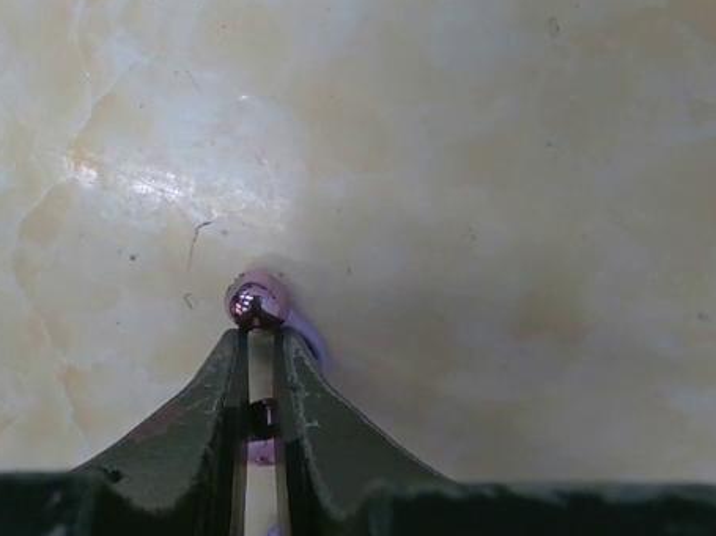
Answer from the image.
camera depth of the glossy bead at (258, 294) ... 6 inches.
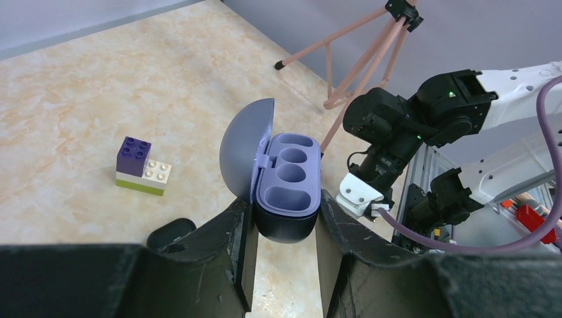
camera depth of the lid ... 5 inches.
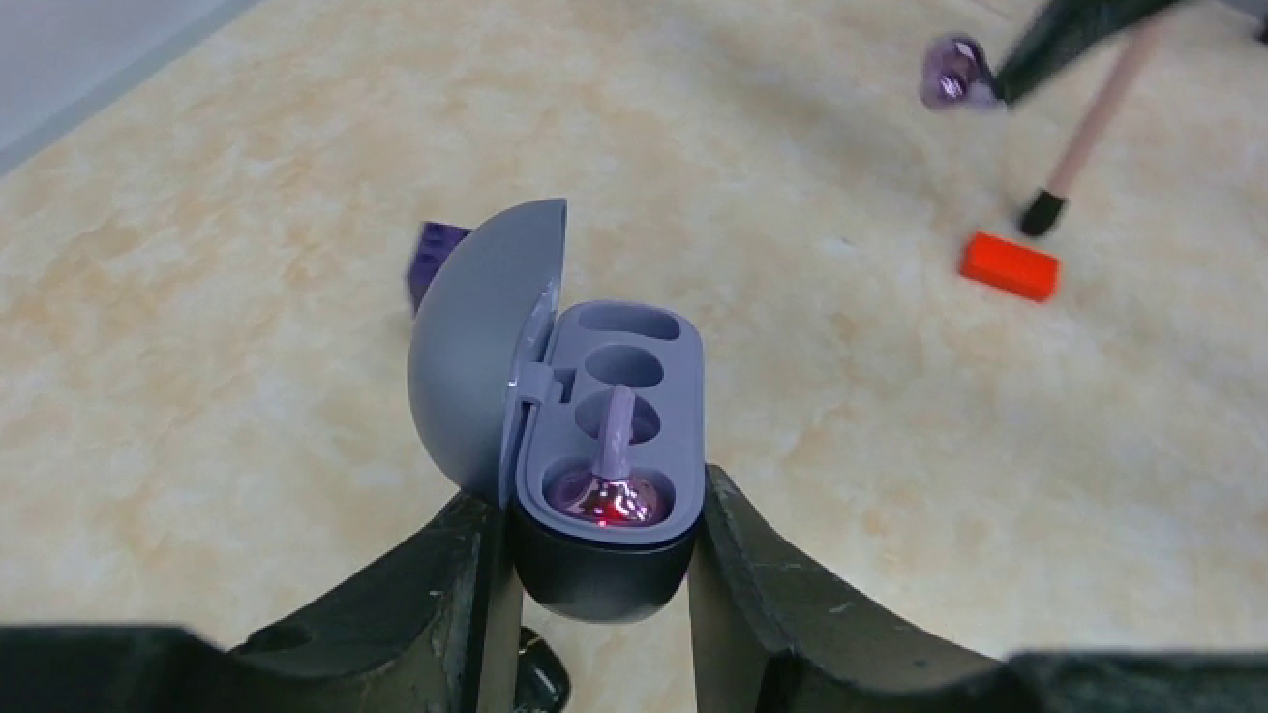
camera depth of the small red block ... 19 inches.
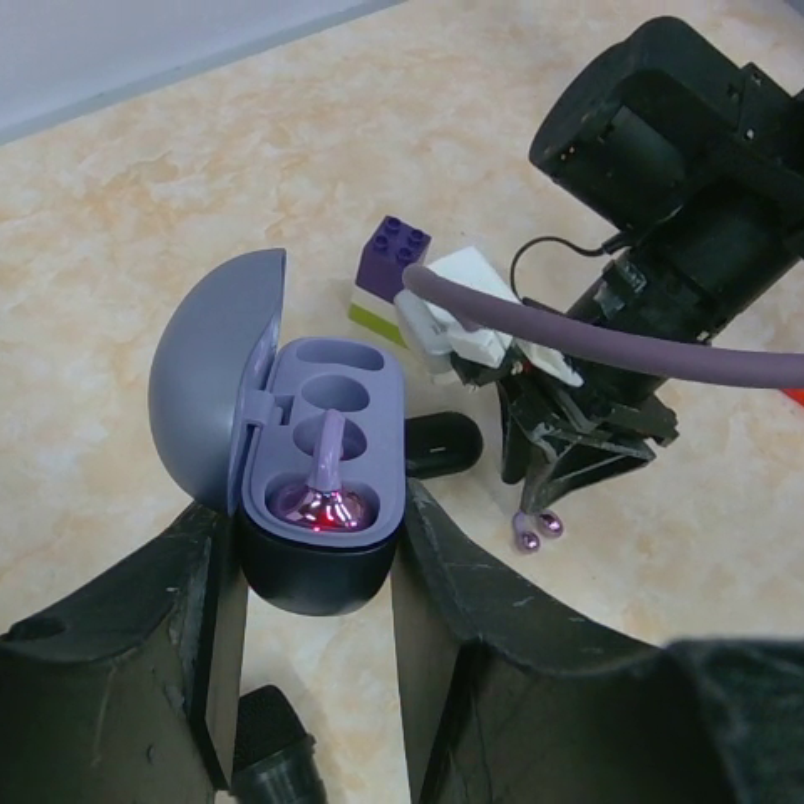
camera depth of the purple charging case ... 5 inches.
